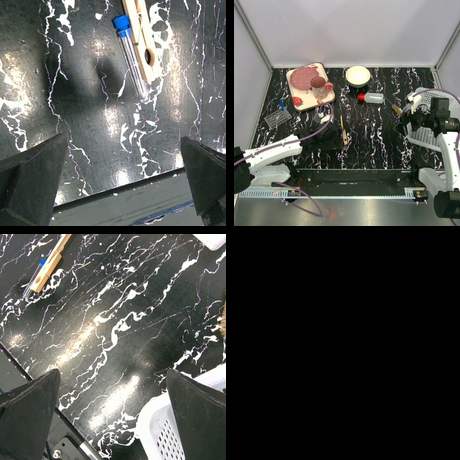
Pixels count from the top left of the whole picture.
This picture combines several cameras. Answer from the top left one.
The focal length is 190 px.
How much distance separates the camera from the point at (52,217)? 9.3 inches
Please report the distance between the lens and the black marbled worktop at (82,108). 8.0 inches
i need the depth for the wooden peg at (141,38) 7.1 inches
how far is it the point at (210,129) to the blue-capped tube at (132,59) 5.8 inches
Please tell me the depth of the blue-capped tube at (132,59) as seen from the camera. 7.5 inches
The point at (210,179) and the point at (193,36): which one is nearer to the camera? the point at (210,179)
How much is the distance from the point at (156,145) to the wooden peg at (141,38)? 5.1 inches
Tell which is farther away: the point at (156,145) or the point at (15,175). the point at (156,145)
